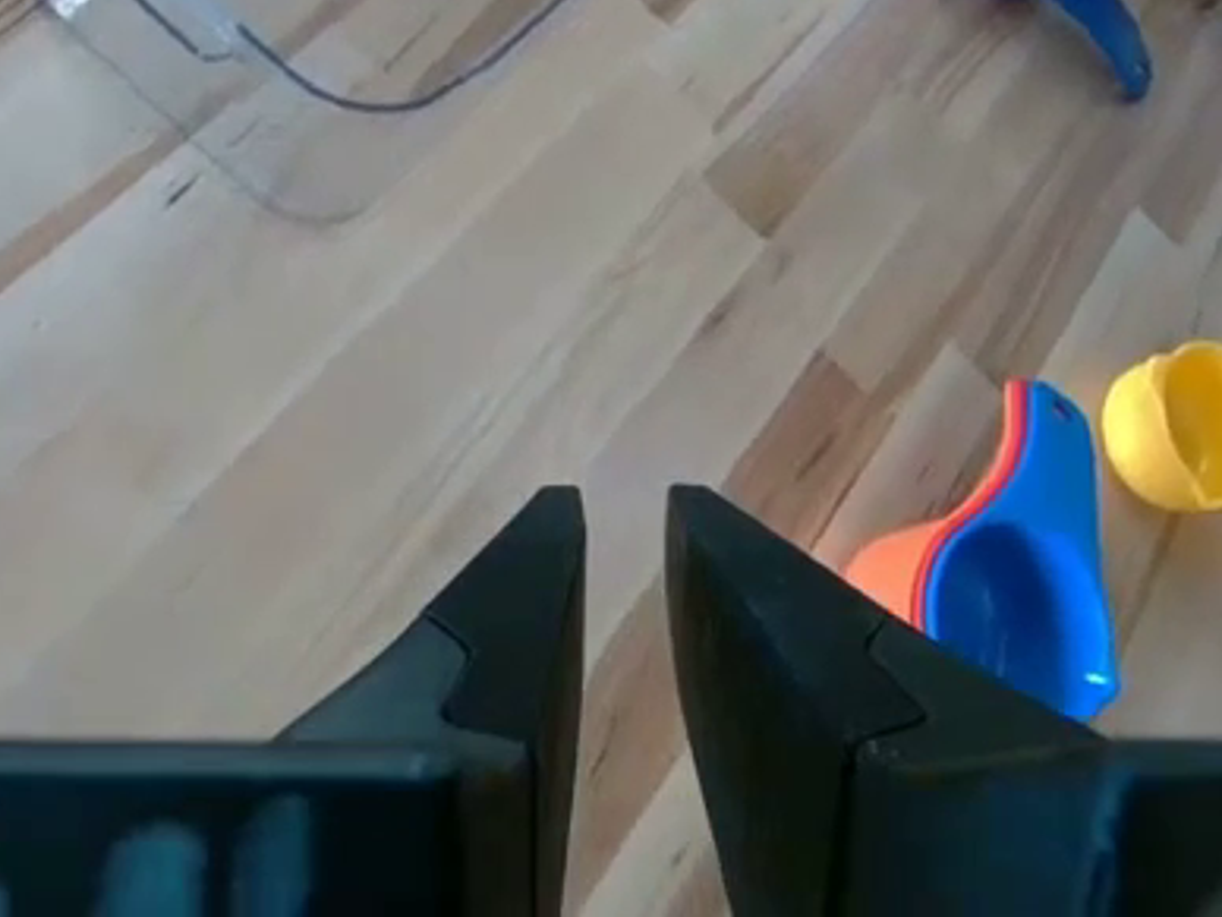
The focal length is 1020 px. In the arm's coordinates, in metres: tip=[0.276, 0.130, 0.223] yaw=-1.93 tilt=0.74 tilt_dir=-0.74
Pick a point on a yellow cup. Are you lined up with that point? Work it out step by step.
Yellow cup: at (1210, 455)
Spot straight below the gripper: (338, 648)
Offset right in the picture ~ 0.375 m
Offset up in the picture ~ 0.085 m
Picture right, in the arm's axes = (cos(yaw), sin(yaw)) = (cos(-1.93), sin(-1.93)) = (-0.352, -0.936)
Picture up, in the arm's axes = (-sin(yaw), cos(yaw)) = (0.936, -0.352)
Move = offset right * picture right + offset up * picture up = 0.375 * (-0.352, -0.936) + 0.085 * (0.936, -0.352) = (-0.052, -0.381) m
Target = tip + move = (0.276, 0.130) + (-0.052, -0.381) = (0.224, -0.251) m
Distance to move = sqrt((-0.052)**2 + (-0.381)**2) = 0.385 m
Lined up (within 0.02 m)? 0.385 >= 0.02, so no
